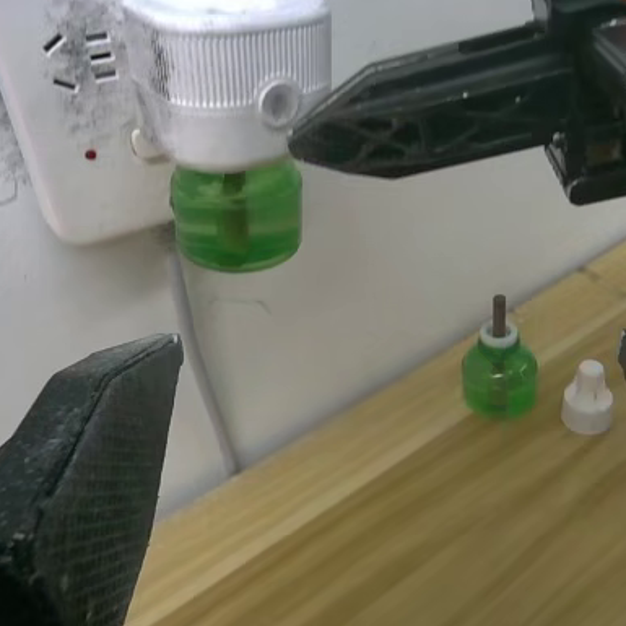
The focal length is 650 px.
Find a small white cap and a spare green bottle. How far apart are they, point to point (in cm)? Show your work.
Small white cap: pixel (586, 395), depth ~ 35.9 cm
Spare green bottle: pixel (496, 374), depth ~ 37.1 cm
Gap in the image plane ~ 4.9 cm
Depth gap = 37.1 - 35.9 = 1.2 cm
Total distance = sqrt(gap in the image plane**2 + depth gap**2) = sqrt(4.9**2 + 1.2**2) = 5.0 cm
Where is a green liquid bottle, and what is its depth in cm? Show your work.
Pixel: (238, 213)
Edge pixels: (175, 224), (301, 211)
Span in pixels = sqrt((301 - 175)**2 + (224 - 211)**2) = 127 px
Physical span ~ 4.0 cm
Depth = focal length * physical span / span in pixels = 650 * 4.0 / 127 = 20.5 cm
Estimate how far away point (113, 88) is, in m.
0.22
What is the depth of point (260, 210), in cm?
19.9
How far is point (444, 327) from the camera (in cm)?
42.5
